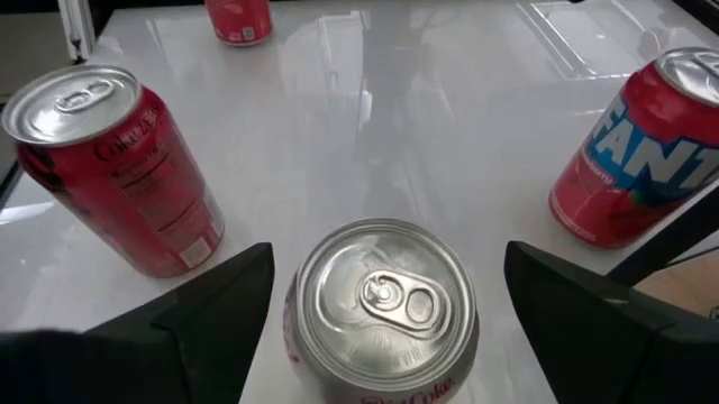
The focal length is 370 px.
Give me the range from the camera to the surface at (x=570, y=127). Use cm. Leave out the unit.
33.2

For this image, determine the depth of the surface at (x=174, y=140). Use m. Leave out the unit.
0.184

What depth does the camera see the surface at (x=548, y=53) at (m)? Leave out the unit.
0.402

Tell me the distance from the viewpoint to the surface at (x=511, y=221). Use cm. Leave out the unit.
27.2

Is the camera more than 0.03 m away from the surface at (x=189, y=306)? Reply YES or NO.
YES

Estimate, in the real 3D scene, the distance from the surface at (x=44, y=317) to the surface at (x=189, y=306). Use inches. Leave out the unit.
9.4

